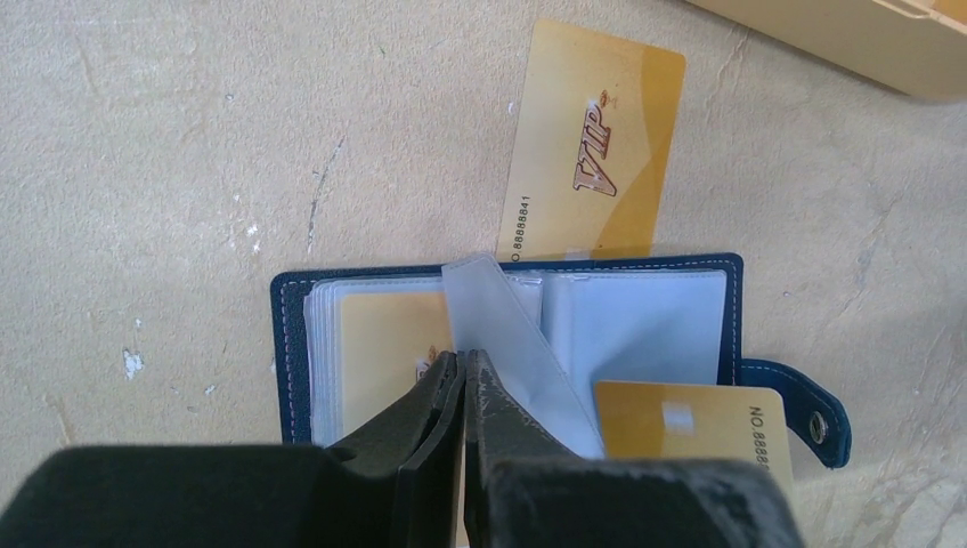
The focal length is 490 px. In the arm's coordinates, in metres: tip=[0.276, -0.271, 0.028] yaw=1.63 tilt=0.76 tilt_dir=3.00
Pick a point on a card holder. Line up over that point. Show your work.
Card holder: at (817, 417)
Spot straight below the gripper: (458, 349)
Error right in the image ≈ 0.110 m
Error up in the image ≈ -0.019 m
Image right, in the arm's axes = (cos(yaw), sin(yaw)) = (cos(1.63), sin(1.63)) = (-0.059, 0.998)
Image up, in the arm's axes = (-sin(yaw), cos(yaw)) = (-0.998, -0.059)
Move = error right × image right + error up × image up = 0.110 × (-0.059, 0.998) + (-0.019) × (-0.998, -0.059) = (0.012, 0.111) m
Target = tip + move = (0.276, -0.271) + (0.012, 0.111) = (0.288, -0.160) m
Distance to move = √(0.012² + 0.111²) = 0.112 m
Lined up already (within 0.02 m)? 0.112 ≥ 0.02, so no
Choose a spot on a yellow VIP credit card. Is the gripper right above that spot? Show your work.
Yellow VIP credit card: at (602, 85)
Spot straight below the gripper: (458, 349)
Error right in the image ≈ 0.047 m
Error up in the image ≈ 0.087 m
Image right, in the arm's axes = (cos(yaw), sin(yaw)) = (cos(1.63), sin(1.63)) = (-0.059, 0.998)
Image up, in the arm's axes = (-sin(yaw), cos(yaw)) = (-0.998, -0.059)
Move = error right × image right + error up × image up = 0.047 × (-0.059, 0.998) + 0.087 × (-0.998, -0.059) = (-0.090, 0.042) m
Target = tip + move = (0.276, -0.271) + (-0.090, 0.042) = (0.186, -0.229) m
Distance to move = √((-0.090)² + 0.042²) = 0.099 m
Lined up (within 0.02 m)? 0.099 ≥ 0.02, so no
